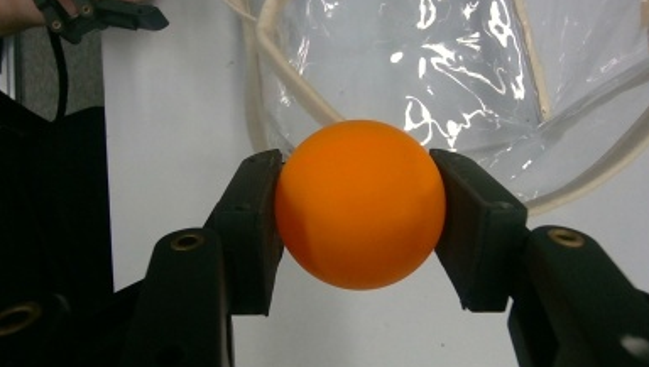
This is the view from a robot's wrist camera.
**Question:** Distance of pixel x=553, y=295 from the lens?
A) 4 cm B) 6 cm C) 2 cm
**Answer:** B

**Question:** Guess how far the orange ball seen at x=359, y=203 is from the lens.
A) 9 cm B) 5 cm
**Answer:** A

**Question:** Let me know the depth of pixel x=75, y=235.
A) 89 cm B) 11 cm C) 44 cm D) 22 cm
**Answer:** C

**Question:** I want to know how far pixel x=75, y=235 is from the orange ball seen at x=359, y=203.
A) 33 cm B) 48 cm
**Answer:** B

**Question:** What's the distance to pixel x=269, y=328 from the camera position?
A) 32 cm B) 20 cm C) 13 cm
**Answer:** A

